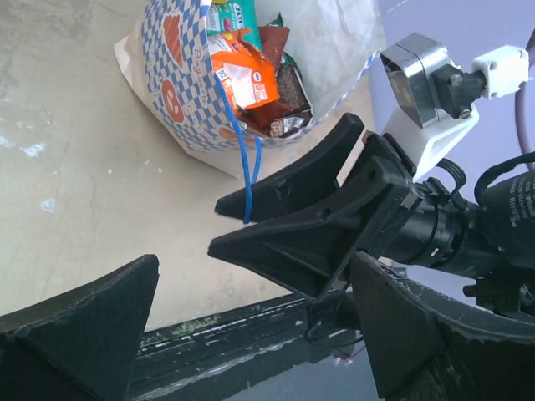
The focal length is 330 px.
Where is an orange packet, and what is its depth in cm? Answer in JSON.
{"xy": [246, 74], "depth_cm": 41.7}
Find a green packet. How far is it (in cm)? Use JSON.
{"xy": [235, 14], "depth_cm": 45.8}
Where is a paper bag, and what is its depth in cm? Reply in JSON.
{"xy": [162, 58], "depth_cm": 37.5}
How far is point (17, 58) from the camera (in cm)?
39.0
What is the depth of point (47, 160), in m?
0.397
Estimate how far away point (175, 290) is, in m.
0.484
